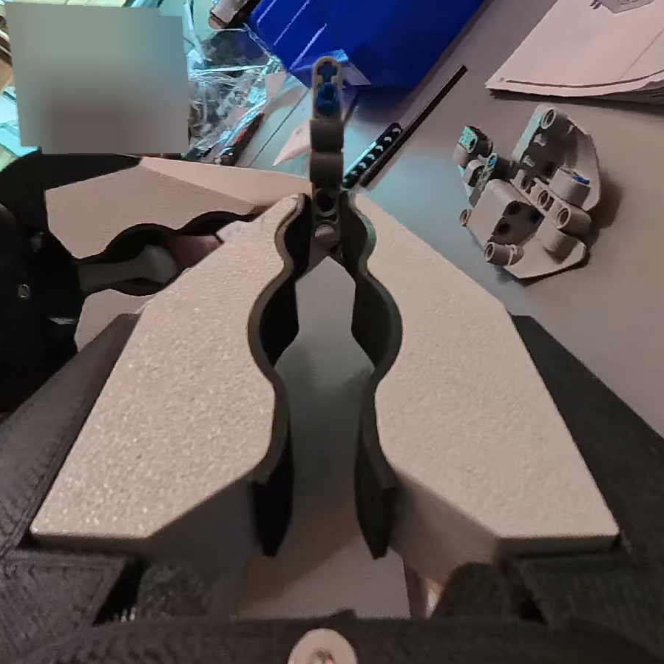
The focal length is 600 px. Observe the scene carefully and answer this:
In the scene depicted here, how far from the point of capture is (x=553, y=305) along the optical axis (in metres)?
0.186

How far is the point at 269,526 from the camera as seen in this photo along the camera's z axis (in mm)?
79

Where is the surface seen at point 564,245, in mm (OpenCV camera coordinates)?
(73, -29, 186)

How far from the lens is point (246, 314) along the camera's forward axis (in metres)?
0.094

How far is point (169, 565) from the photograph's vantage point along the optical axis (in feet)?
0.217

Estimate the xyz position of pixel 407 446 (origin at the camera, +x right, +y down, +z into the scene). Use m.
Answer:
(0.009, 0.013, 0.076)

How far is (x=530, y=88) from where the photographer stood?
0.263 metres

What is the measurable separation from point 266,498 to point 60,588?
24mm

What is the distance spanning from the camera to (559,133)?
0.191 metres

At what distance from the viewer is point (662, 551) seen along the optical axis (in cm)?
6.7

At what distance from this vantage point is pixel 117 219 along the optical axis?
18.1 cm

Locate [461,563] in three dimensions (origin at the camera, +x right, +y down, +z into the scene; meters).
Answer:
(0.014, 0.025, 0.071)

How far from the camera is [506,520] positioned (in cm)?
6.9
